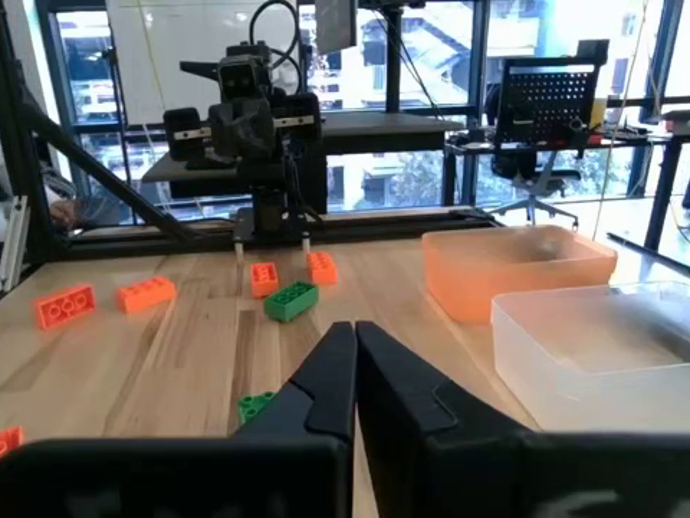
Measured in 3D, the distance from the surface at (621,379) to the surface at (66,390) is 0.431 m.
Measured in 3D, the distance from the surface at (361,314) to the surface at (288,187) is 0.286 m.
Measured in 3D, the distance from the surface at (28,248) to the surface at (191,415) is 0.496 m.
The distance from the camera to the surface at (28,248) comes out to 0.673 m.
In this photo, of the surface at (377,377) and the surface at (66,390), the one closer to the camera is the surface at (377,377).
